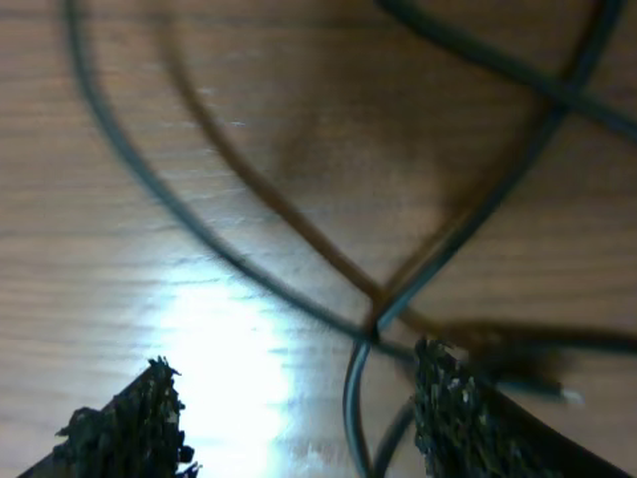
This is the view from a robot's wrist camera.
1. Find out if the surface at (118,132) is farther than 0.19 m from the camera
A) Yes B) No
B
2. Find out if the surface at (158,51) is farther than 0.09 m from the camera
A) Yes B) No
A
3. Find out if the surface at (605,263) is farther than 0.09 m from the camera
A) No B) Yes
B
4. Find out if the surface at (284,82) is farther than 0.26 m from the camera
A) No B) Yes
A
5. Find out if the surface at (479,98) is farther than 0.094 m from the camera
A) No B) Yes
B
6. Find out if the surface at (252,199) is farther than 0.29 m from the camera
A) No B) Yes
A
